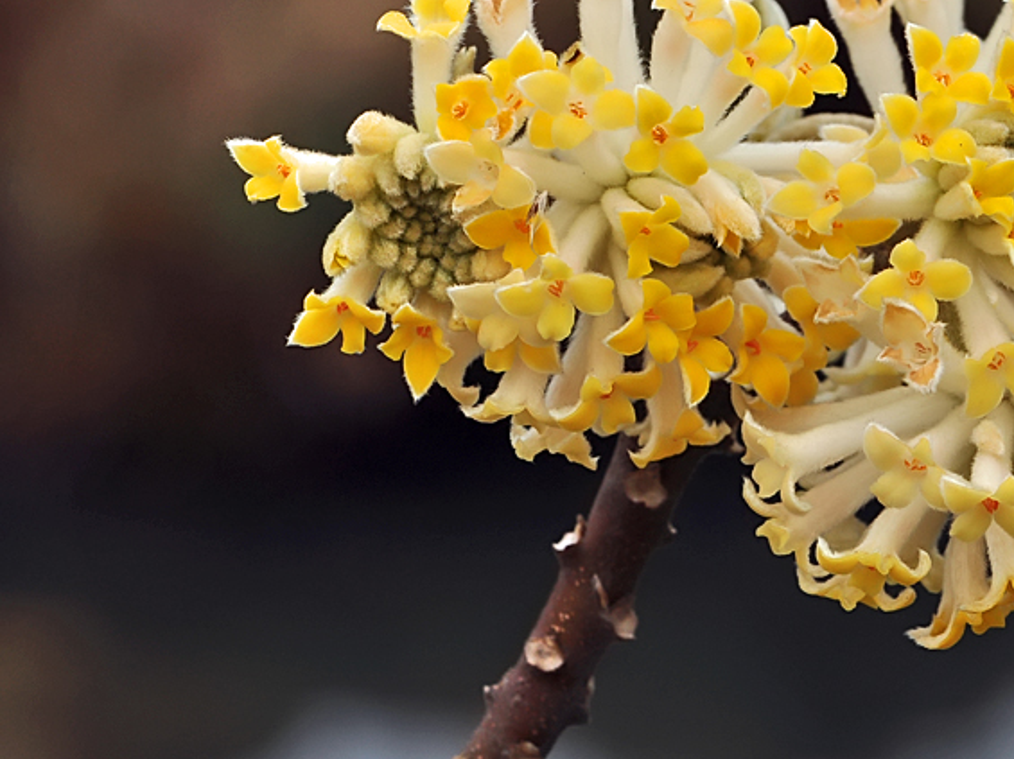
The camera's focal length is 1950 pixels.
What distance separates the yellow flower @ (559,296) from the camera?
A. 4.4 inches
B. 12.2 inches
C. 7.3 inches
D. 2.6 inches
C

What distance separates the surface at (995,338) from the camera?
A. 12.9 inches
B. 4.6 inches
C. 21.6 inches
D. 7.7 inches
D

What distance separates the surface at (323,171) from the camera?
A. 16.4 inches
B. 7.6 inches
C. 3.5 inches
B

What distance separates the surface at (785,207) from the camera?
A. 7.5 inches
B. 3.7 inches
A

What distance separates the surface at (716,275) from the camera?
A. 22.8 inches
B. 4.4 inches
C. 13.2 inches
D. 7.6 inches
D

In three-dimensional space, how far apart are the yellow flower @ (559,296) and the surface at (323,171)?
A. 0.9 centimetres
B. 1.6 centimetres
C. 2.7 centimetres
C

